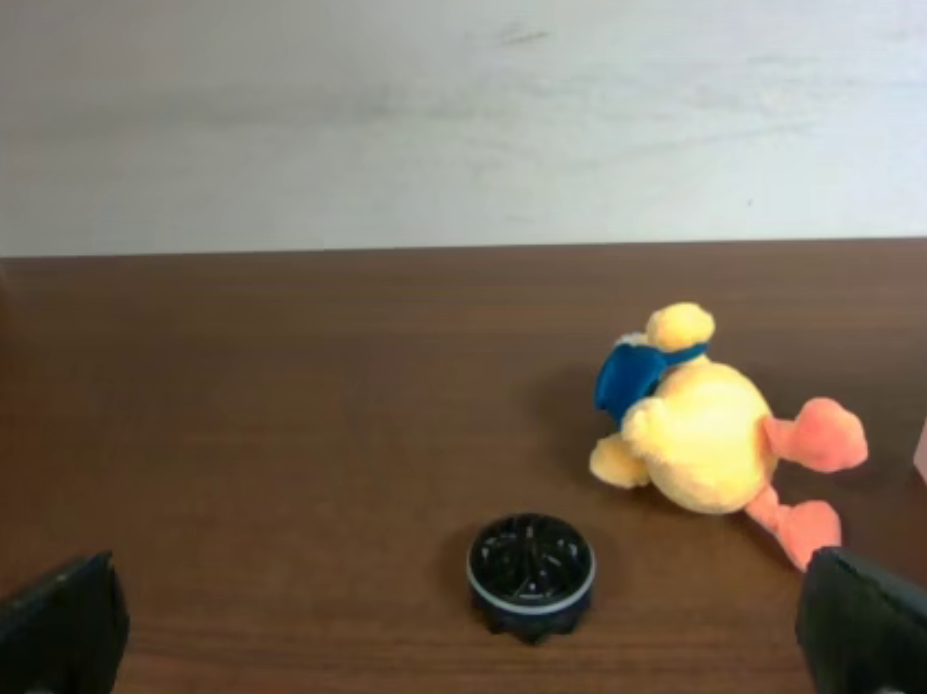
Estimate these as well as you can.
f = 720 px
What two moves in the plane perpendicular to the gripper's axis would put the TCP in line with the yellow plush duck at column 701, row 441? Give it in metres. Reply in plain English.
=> The alignment correction needed for the yellow plush duck at column 701, row 441 in the gripper frame is 0.100 m to the right and 0.102 m down.
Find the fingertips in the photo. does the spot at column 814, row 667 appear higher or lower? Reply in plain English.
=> The spot at column 814, row 667 is lower in the photo.
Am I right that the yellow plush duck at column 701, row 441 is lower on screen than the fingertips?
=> No.
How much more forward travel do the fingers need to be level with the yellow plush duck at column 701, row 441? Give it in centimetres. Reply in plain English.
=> Ignoring sideways offset, the yellow plush duck at column 701, row 441 is ahead of the fingertips along the gripper's pointing direction by 18.3 cm.
